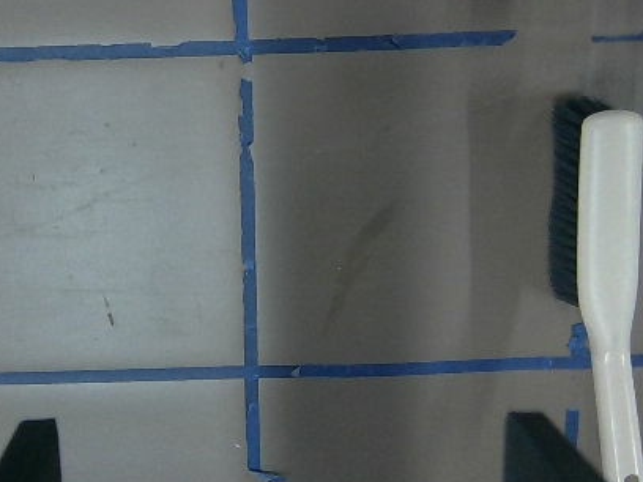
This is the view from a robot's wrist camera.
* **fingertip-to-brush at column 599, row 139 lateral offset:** right by 0.220 m
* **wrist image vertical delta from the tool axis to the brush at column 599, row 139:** up by 0.046 m
